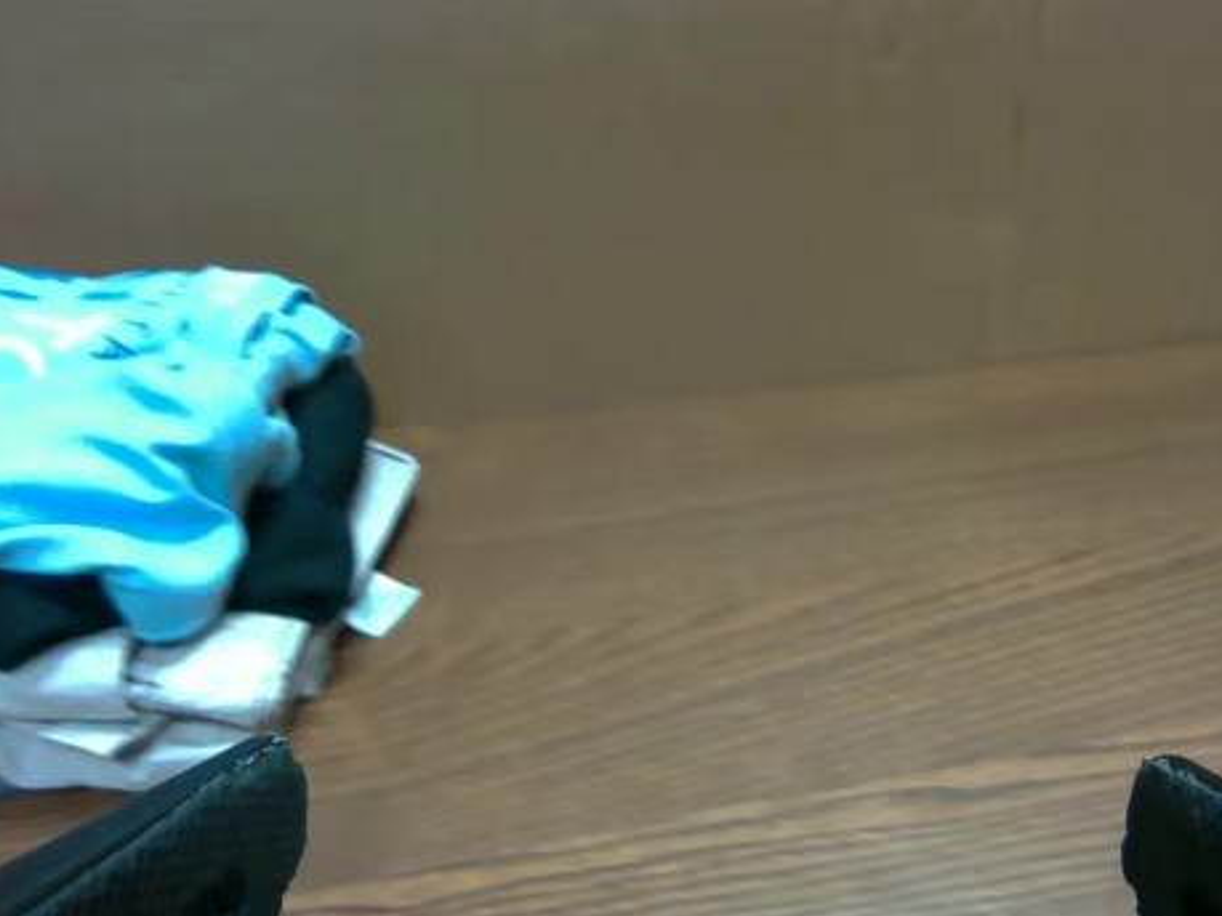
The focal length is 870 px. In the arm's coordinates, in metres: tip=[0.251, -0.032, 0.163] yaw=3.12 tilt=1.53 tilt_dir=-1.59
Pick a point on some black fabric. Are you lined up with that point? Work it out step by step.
Black fabric: pixel (6, 613)
Where the gripper would land if lowered straight down: below the picture
Error right in the picture ≈ -0.226 m
Error up in the picture ≈ 0.151 m
Picture right, in the arm's axes = (cos(yaw), sin(yaw)) = (cos(3.12), sin(3.12)) = (-1.000, 0.022)
Picture up, in the arm's axes = (-sin(yaw), cos(yaw)) = (-0.022, -1.000)
Move = error right × picture right + error up × picture up = -0.226 × (-1.000, 0.022) + 0.151 × (-0.022, -1.000) = (0.223, -0.156) m
New position = tip + move = (0.251, -0.032) + (0.223, -0.156) = (0.474, -0.188) m
Distance to move = √(0.223² + (-0.156)²) = 0.272 m
Lined up (within 0.02 m)? 0.272 ≥ 0.02, so no
